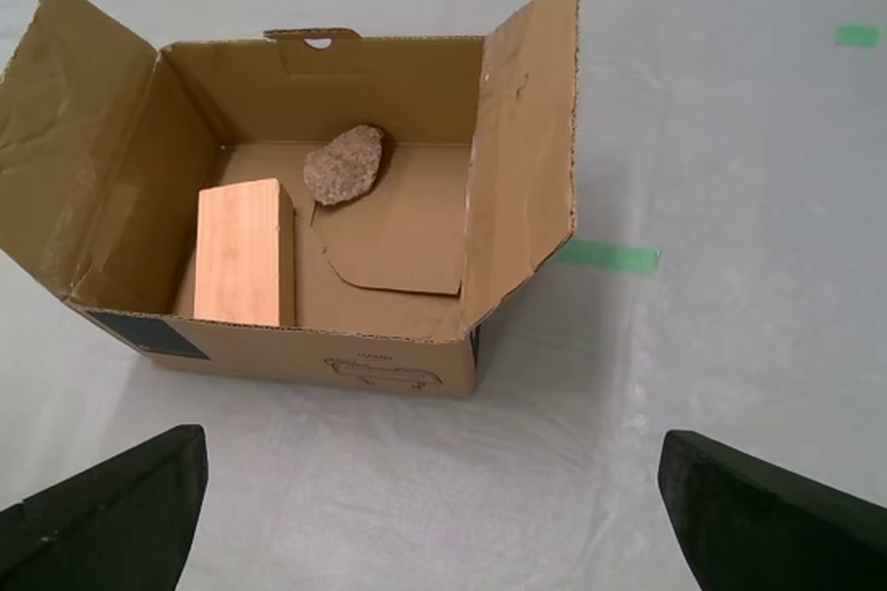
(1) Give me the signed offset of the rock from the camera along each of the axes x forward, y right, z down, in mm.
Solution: (449, -25, -120)
